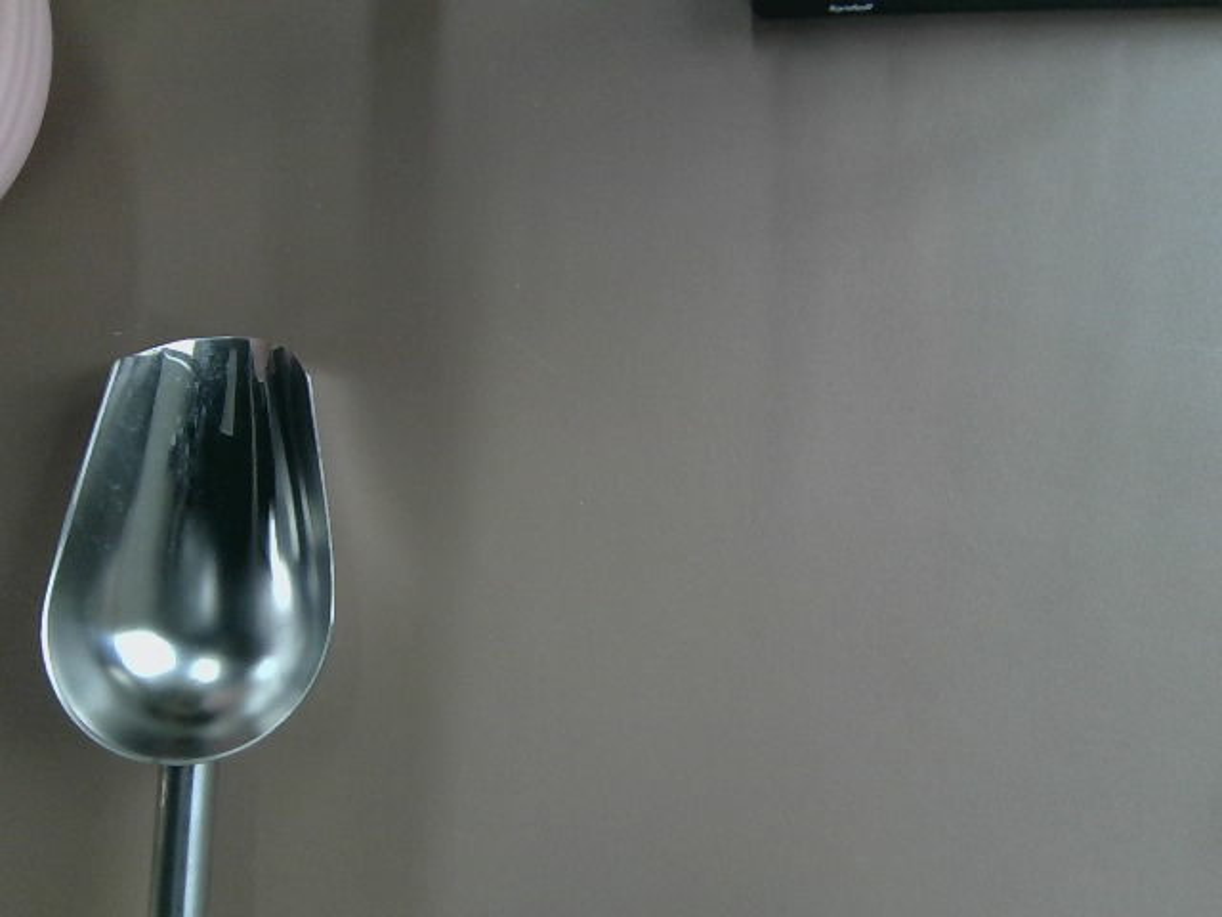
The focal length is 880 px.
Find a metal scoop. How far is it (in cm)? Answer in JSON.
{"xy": [188, 593], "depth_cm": 30.0}
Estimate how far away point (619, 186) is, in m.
0.325
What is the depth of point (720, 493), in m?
0.334
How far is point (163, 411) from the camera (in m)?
0.301
